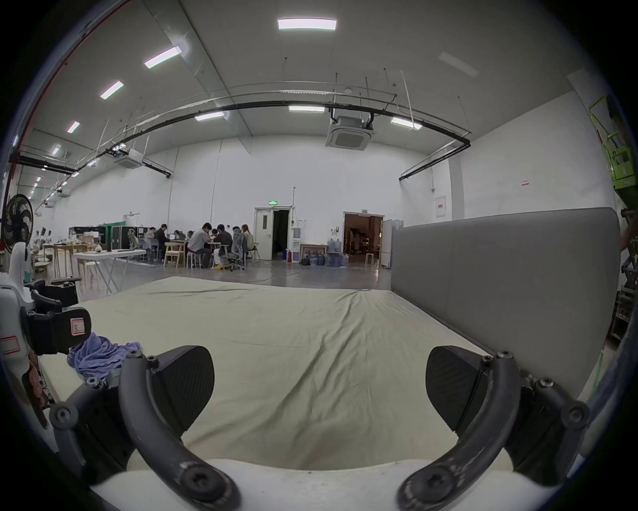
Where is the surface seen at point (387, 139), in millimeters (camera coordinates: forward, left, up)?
(6537, -2834, 4817)

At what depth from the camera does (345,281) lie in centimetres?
440.2

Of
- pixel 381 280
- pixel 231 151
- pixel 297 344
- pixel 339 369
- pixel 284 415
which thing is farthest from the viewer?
pixel 231 151

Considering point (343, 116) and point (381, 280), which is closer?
point (343, 116)

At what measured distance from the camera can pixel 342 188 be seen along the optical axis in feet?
23.408

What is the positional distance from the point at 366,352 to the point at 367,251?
7.872 metres

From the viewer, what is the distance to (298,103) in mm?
3030

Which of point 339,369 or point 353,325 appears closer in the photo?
point 339,369

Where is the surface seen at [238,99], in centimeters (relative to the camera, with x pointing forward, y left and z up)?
(420.5, 249.4, 485.7)

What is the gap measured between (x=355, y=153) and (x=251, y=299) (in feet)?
25.272

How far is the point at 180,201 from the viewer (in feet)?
21.998

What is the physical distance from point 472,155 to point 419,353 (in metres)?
8.537

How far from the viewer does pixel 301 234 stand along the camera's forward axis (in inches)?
282.90

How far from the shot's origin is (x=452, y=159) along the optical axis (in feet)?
19.344

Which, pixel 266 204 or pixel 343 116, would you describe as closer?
pixel 343 116

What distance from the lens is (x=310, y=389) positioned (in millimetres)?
399

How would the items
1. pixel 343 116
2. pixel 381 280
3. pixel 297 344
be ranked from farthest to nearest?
pixel 381 280
pixel 343 116
pixel 297 344

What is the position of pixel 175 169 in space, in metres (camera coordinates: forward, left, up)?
(6.584, 6.691, 4.019)

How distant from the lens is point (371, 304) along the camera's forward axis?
3.557 feet

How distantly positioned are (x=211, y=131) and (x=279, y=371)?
8.846 metres

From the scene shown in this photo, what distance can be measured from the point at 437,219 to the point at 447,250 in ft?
25.659

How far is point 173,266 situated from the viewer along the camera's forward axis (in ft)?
14.295

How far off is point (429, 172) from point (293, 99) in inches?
256.31
